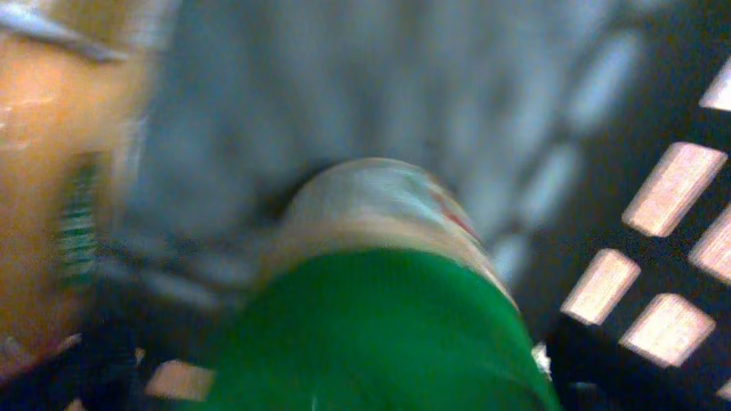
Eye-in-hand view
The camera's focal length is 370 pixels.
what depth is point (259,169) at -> Point (259,169) sits about 13.4 centimetres away.
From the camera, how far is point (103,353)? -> Looks like 7.7 centimetres.
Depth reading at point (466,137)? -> The camera is 12.9 centimetres from point (466,137).
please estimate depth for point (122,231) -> It's 14.7 centimetres away.
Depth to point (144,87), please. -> The depth is 12.5 centimetres.
